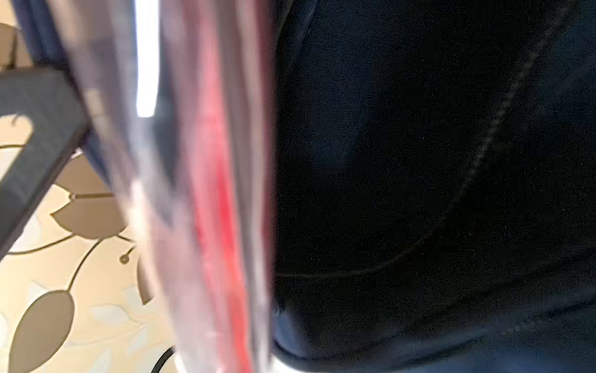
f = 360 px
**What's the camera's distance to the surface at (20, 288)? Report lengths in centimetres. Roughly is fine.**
56 cm

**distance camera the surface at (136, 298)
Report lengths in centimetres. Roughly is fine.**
67 cm

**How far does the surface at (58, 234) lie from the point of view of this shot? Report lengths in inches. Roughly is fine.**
23 in

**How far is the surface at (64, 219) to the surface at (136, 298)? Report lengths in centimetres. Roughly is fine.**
20 cm

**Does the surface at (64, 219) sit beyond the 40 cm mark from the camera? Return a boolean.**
true

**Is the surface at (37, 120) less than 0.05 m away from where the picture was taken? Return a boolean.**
false

